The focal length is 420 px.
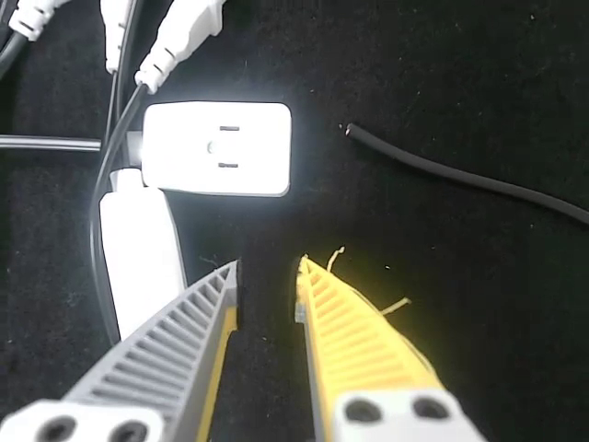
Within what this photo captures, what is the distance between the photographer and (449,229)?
16.3 cm

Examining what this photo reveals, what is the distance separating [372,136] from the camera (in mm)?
160

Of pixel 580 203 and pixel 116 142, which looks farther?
pixel 580 203

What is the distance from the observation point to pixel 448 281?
0.162 meters

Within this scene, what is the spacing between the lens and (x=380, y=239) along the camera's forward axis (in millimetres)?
161

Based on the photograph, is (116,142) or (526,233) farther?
(526,233)

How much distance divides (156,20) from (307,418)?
0.156m

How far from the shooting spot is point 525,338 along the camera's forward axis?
0.533 ft

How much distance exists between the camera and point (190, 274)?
156mm

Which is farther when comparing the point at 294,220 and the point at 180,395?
the point at 294,220

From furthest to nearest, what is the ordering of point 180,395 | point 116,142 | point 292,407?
point 292,407 → point 116,142 → point 180,395

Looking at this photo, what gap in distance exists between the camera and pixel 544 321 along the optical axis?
16.3 cm

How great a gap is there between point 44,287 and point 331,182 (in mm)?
112

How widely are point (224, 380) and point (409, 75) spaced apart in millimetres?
136

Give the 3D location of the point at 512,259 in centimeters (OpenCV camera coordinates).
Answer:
(8.9, 1.7, 16.3)

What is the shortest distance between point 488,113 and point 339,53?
6.3 centimetres

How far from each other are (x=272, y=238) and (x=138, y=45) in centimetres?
8.4

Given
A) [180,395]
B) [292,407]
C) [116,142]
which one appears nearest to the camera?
[180,395]

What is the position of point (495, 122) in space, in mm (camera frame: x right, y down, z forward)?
(83, -37, 165)

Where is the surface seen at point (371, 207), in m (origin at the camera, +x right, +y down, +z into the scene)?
(0.034, -0.003, 0.161)

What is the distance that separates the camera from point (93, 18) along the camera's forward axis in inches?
6.08

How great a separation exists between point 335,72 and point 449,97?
0.046 meters

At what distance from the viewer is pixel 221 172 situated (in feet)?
0.453
